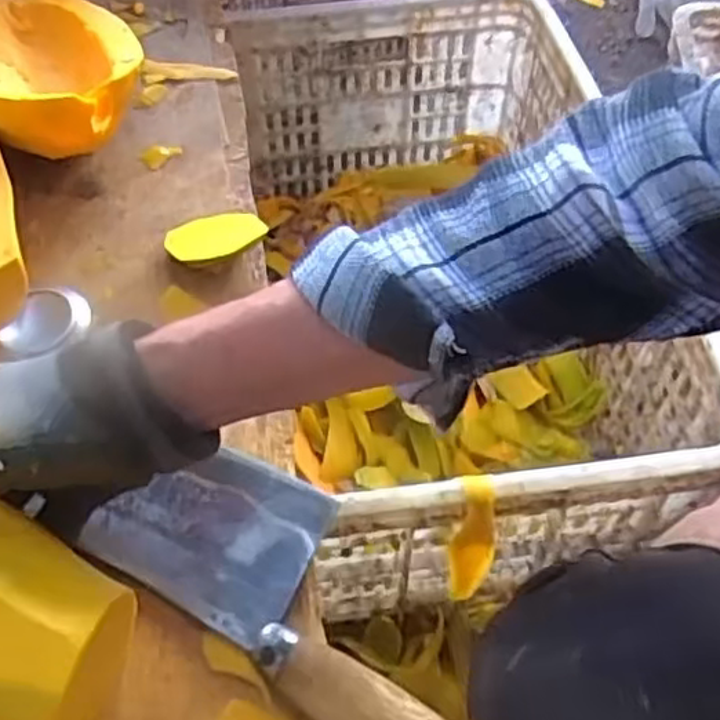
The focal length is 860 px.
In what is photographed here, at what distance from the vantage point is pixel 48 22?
25.34 inches

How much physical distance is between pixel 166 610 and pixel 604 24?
3.652ft

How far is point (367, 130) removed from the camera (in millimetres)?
949

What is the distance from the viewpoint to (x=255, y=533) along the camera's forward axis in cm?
45.6

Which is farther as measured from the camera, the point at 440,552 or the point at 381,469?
the point at 381,469

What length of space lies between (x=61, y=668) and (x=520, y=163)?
0.869 feet

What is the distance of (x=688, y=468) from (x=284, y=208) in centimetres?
60.7

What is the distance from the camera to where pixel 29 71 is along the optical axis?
0.62 m

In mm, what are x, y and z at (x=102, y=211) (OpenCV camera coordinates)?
(-179, -103, 581)

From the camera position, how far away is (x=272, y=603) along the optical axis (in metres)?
0.43

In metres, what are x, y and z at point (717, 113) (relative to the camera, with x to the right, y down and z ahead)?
(0.124, -0.086, 0.295)

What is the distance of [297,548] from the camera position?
45.1 centimetres

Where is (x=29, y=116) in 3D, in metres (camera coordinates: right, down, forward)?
(-0.209, -0.153, 0.516)

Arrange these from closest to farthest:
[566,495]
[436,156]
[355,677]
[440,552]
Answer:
[355,677] → [566,495] → [440,552] → [436,156]

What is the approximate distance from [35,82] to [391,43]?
15.34 inches

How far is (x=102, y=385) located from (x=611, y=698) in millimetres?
222

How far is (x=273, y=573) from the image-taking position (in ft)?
1.45

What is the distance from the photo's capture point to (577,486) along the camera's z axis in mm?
541

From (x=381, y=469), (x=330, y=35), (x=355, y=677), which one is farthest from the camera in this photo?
(x=330, y=35)

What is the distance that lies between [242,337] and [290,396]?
0.04 m

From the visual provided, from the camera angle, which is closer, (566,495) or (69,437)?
(69,437)

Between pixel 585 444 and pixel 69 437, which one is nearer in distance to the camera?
pixel 69 437

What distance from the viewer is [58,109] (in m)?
0.52
